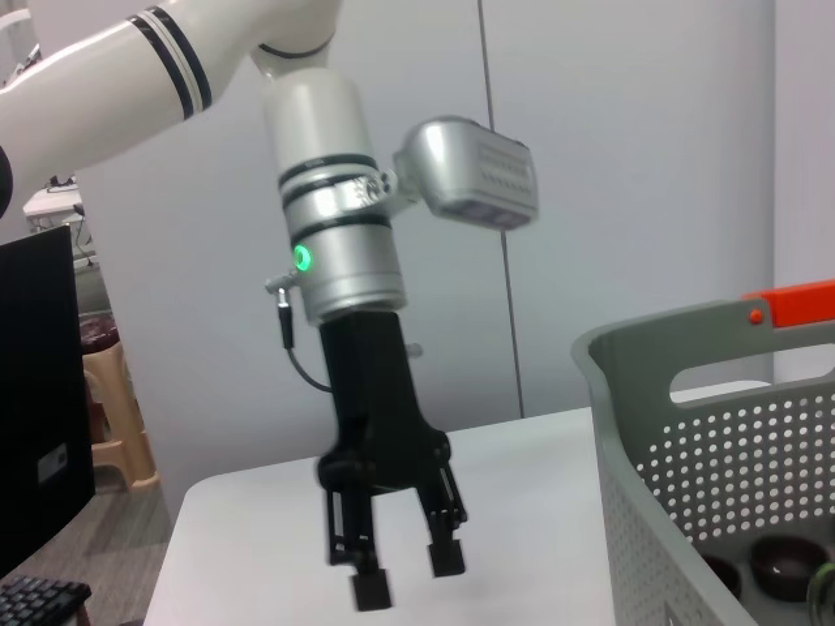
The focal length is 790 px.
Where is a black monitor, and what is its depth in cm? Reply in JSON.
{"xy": [45, 427], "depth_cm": 87.8}
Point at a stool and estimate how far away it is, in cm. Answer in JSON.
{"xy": [125, 450], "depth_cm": 228.6}
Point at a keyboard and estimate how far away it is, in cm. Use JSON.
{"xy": [30, 600], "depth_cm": 92.3}
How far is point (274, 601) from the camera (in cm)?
56.8
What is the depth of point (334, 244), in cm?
44.2
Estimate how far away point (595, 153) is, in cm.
75.0
